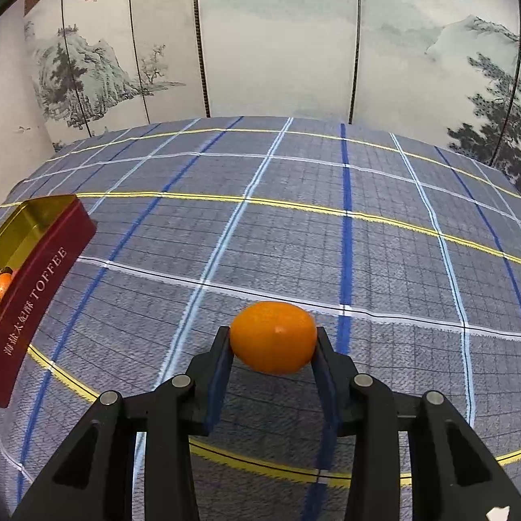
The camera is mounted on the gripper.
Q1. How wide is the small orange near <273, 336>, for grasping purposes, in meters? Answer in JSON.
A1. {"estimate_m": 0.037}

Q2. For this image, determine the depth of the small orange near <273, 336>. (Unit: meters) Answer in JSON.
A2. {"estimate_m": 0.097}

